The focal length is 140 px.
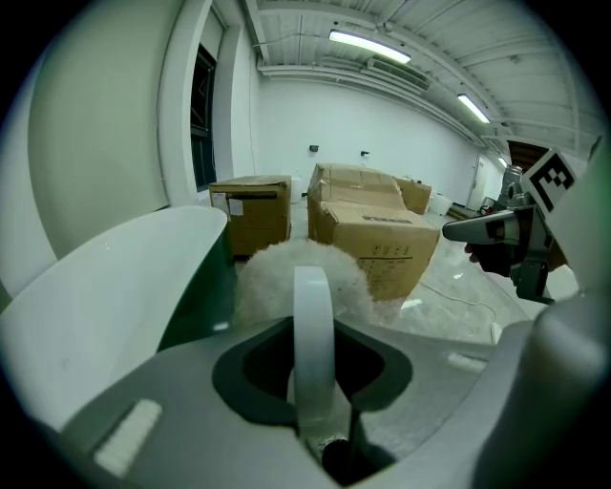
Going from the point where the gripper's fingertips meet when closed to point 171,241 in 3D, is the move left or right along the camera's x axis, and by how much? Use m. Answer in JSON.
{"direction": "left", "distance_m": 0.443}

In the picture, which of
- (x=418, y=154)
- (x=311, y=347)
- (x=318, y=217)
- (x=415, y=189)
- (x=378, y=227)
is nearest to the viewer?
(x=311, y=347)

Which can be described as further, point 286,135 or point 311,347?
point 286,135

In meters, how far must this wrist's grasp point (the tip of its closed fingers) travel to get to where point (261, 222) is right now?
0.775

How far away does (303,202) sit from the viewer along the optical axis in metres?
2.563

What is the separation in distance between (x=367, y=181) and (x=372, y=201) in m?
0.147

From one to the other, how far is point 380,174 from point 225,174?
1.493m

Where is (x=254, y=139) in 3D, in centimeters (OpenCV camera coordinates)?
(-80.7, -166.9, 188.7)

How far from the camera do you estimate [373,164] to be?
8.523 feet

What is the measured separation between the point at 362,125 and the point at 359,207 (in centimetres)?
277.3

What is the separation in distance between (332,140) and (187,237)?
293.8cm

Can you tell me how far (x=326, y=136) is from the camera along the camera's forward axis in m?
2.311

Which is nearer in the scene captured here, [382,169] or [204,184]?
[204,184]

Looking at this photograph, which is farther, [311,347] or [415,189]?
[415,189]

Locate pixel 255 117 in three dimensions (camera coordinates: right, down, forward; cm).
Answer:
(-80.4, -204.3, 177.3)

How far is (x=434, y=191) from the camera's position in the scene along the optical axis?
112.94 inches

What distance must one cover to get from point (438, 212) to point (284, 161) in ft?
12.306

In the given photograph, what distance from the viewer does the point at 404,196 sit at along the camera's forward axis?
7.983 ft

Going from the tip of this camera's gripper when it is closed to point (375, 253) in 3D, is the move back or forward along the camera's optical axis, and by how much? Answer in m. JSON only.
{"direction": "forward", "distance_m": 0.437}

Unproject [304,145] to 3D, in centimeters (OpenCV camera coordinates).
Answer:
(-3.7, -188.2, 237.3)

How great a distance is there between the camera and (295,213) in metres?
1.995

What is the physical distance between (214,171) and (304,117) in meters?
1.972

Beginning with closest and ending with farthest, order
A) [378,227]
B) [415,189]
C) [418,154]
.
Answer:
1. [378,227]
2. [415,189]
3. [418,154]

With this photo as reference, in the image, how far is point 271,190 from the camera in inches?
28.31

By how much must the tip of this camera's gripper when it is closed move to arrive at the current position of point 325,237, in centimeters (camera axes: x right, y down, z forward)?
(7.1, -9.1, 48.0)

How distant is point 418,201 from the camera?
2.332 m

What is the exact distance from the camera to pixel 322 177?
77.2cm
